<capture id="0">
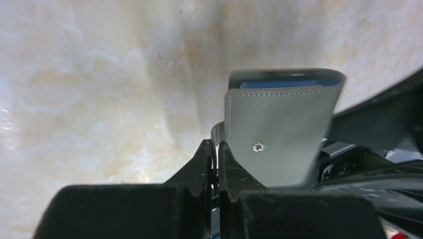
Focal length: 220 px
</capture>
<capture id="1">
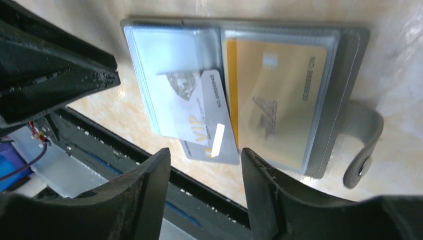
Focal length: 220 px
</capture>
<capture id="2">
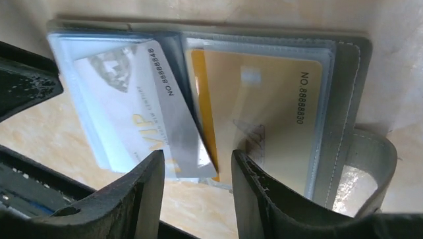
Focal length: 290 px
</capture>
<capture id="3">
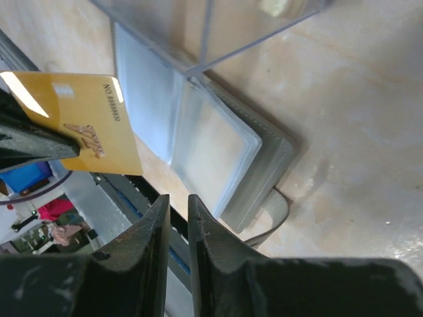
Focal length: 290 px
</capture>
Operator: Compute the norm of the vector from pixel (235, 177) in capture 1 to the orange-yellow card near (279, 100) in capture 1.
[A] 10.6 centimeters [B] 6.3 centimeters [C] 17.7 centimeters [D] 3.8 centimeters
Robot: A
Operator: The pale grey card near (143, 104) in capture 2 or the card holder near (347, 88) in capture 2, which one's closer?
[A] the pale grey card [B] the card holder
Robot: B
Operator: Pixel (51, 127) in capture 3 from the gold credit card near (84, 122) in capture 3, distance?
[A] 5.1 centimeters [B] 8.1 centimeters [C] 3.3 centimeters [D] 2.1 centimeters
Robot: D
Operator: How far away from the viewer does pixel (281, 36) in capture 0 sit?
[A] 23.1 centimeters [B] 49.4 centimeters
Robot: A
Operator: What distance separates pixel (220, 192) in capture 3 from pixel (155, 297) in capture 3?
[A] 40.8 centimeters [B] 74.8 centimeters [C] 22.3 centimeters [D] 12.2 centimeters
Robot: D
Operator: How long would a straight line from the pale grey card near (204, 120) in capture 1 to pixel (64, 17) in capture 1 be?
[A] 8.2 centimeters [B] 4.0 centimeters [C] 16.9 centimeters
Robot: C
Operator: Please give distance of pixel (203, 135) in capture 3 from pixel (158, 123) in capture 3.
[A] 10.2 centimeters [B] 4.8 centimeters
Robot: B
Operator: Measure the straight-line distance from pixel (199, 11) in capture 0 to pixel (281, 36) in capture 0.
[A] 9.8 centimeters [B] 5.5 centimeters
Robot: A
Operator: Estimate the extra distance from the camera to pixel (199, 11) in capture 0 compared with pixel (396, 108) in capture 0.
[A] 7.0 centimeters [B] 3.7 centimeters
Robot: B
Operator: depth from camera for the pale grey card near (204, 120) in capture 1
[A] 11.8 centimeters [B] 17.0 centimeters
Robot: B
